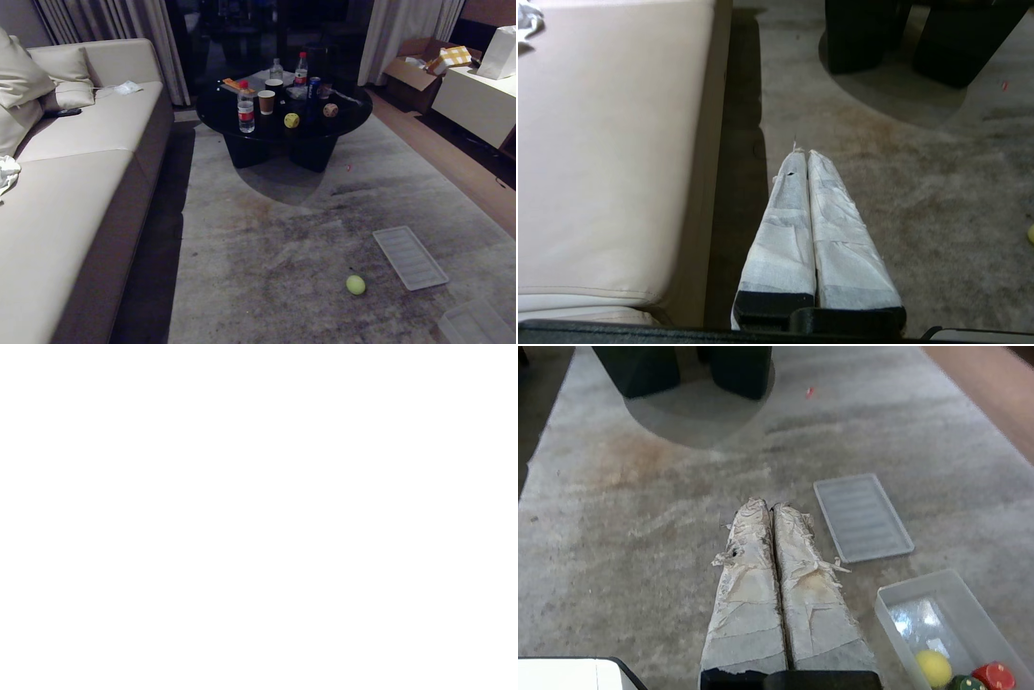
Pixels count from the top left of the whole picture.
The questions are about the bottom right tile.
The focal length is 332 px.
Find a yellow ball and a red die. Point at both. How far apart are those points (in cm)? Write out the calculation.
Yellow ball: at (932, 667), depth ~ 60.4 cm
Red die: at (992, 678), depth ~ 59.0 cm
Difference in the image plane ~ 10.2 cm
Depth difference = 60.4 - 59.0 = 1.4 cm
Distance = sqrt(difference in the image plane**2 + depth difference**2) = sqrt(10.2**2 + 1.4**2) = 10.3 cm
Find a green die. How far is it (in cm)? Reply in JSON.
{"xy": [969, 689], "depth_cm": 58.3}
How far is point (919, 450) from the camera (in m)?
1.02
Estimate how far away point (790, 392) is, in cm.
125.1
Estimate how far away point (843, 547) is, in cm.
83.3
